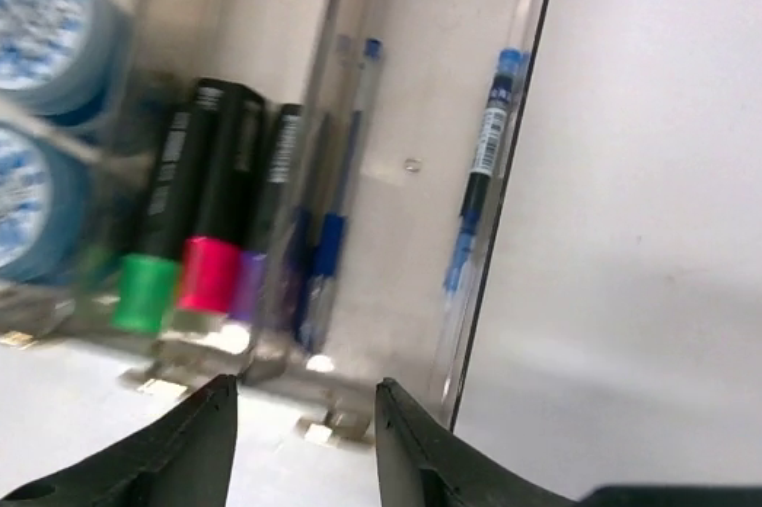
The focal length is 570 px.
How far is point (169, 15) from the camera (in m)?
0.253
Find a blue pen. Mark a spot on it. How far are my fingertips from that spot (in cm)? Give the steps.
Where the fingertips would meet: pixel (303, 390), depth ≈ 14.9 cm
Blue pen: pixel (321, 287), depth ≈ 26.5 cm
Forward = object depth - fingertip depth = 26.5 - 14.9 = 11.6 cm
Right of the fingertips ≈ 0.4 cm
Down from the fingertips ≈ -3.2 cm
Distance = √(forward² + right² + down²) = √(11.6² + 0.4² + (-3.2)²) = 12.0 cm
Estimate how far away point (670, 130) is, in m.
0.250
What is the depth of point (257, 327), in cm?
21.7
